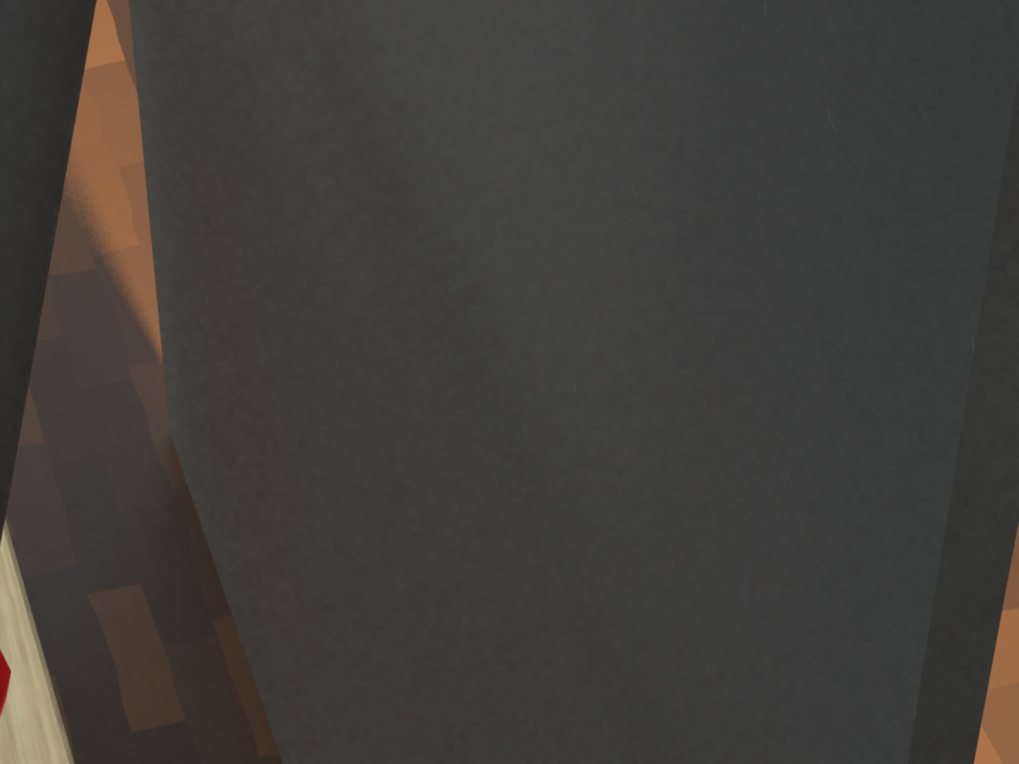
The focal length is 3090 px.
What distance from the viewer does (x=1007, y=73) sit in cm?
65.8

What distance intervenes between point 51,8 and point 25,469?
1.565 m

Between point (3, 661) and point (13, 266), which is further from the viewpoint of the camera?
point (3, 661)

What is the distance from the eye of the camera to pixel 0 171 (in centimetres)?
68.8

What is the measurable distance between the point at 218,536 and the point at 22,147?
140.7cm

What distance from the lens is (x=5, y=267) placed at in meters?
0.712

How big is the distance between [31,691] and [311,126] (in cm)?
40.9

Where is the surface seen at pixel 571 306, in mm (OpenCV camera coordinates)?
(21, -26, 1051)

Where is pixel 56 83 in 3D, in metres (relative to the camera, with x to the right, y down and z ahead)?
(-0.099, -0.065, 0.677)

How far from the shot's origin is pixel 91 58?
8.296 feet

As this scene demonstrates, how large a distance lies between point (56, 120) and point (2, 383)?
8.4 cm

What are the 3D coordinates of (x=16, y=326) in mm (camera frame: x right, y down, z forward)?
(-117, -13, 732)

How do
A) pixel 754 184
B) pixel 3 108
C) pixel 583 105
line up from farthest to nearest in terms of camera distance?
pixel 583 105 > pixel 754 184 > pixel 3 108

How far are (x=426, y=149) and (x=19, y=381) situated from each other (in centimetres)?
48.2

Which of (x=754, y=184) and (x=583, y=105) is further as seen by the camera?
(x=583, y=105)

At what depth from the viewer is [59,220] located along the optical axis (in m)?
2.386

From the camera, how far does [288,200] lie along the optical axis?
5.067ft

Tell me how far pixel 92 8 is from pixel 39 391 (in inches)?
62.89

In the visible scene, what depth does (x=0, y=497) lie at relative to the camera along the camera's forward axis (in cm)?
78.2

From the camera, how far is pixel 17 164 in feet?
2.258

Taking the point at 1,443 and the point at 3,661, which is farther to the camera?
the point at 3,661

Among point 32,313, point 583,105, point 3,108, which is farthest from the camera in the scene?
point 583,105

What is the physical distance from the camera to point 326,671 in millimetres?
1748
